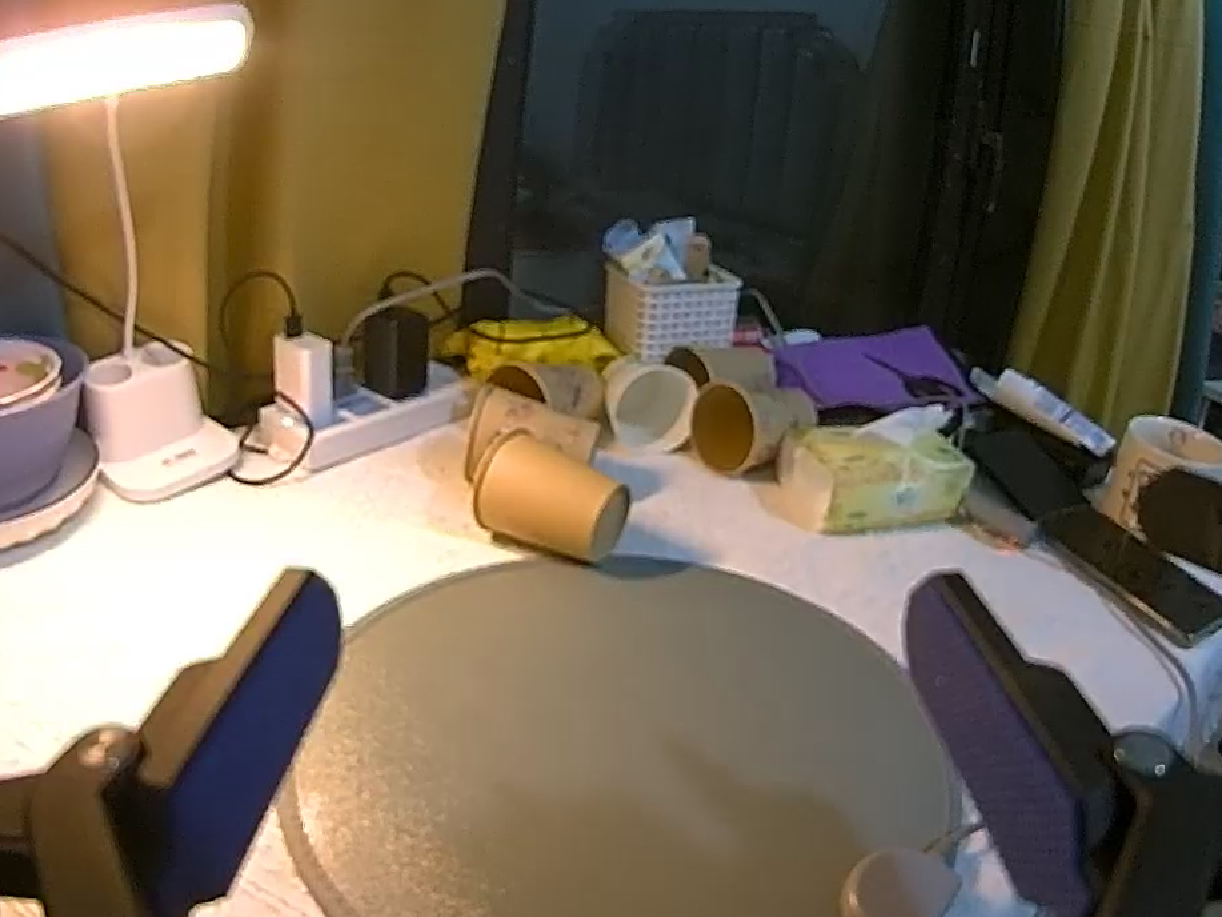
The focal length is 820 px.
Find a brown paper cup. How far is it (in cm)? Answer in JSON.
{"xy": [543, 501], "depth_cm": 47.2}
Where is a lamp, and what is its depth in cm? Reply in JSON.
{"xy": [157, 447], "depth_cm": 51.7}
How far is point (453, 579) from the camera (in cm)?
45.3
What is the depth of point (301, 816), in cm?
27.4
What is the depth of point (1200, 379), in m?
1.030
